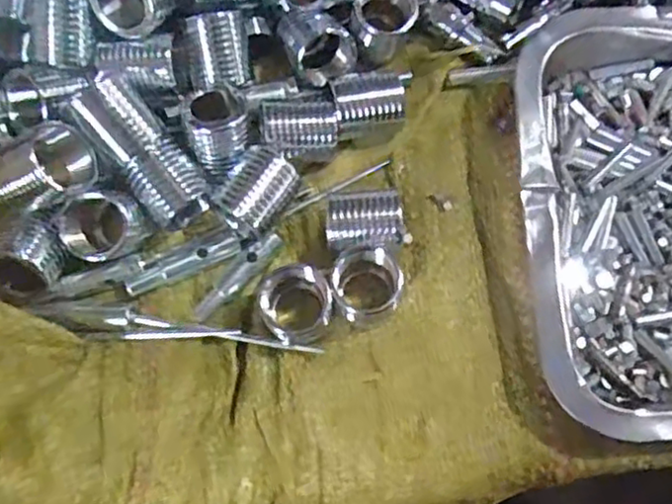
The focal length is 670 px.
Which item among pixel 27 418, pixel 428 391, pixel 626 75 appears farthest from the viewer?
pixel 626 75

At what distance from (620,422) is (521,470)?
4.6 centimetres

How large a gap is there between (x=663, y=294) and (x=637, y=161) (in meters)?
0.059

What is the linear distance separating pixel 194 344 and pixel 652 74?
23.9 centimetres

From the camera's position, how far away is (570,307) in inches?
10.99

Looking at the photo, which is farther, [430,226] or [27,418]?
[430,226]

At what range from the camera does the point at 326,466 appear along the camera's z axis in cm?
27.6

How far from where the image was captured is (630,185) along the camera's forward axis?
29.3cm

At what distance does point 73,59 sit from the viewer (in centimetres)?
29.4

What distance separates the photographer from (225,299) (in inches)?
11.56

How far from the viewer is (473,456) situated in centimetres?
27.5

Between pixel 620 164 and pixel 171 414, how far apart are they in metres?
0.218

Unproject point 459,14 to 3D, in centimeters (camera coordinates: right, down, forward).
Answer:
(6.0, -11.5, 32.3)

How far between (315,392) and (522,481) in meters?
0.094

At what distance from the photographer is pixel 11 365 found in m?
0.266

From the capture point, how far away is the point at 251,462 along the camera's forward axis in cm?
27.3

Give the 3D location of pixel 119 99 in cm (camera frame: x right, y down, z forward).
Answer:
(-8.9, -6.2, 27.6)

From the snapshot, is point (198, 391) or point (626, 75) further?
point (626, 75)

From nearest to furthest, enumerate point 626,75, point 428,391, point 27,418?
1. point 27,418
2. point 428,391
3. point 626,75

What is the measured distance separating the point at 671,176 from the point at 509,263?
81 mm

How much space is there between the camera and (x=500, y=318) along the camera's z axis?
0.952 feet

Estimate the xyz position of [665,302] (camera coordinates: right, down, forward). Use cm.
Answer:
(14.1, 2.2, 28.6)

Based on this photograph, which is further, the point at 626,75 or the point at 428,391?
the point at 626,75
